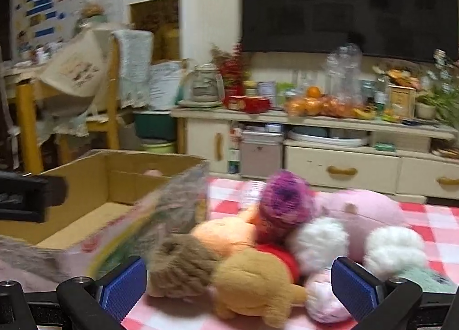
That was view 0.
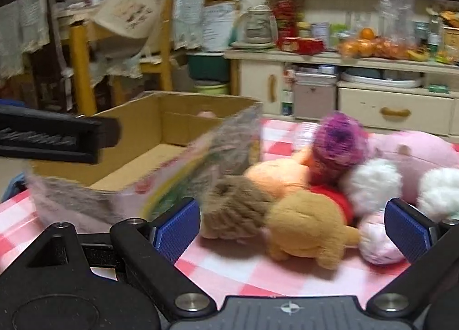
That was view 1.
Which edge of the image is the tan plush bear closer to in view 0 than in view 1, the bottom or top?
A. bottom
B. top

A.

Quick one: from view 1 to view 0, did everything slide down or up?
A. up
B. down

B.

